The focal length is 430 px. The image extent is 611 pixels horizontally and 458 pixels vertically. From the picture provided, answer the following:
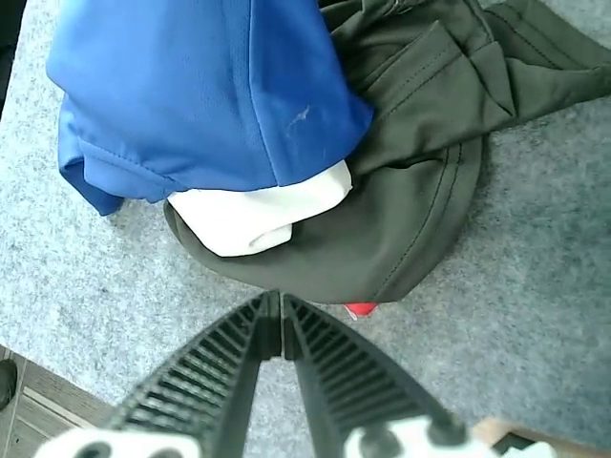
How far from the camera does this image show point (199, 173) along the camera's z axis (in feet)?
0.653

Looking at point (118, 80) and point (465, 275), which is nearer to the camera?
point (118, 80)

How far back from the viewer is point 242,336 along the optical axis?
0.358 feet

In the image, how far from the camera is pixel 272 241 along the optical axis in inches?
8.88

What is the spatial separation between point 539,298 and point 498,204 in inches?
2.01

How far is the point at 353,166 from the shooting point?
222mm

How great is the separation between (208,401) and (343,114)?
145 mm

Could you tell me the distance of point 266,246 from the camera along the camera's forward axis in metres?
0.226

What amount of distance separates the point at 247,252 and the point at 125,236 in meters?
0.141

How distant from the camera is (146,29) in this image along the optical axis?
0.170 meters

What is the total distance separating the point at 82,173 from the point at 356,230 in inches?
7.27

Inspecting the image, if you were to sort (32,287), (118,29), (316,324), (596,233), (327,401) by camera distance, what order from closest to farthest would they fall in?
(327,401), (316,324), (118,29), (596,233), (32,287)

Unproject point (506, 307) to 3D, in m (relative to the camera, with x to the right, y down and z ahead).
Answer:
(0.104, 0.040, 0.222)

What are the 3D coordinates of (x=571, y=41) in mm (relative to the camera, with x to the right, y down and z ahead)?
(132, -93, 212)

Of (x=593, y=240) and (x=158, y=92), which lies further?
(x=593, y=240)

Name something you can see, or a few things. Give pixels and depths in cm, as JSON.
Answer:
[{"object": "olive shirt", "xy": [421, 161], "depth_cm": 22.3}, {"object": "white shirt", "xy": [250, 217], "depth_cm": 21.5}, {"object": "red shirt", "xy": [360, 311], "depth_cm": 23.0}, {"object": "blue shirt", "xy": [200, 85], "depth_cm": 17.3}]

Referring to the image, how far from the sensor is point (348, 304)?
0.231 meters

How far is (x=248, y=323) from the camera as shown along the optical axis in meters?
0.115
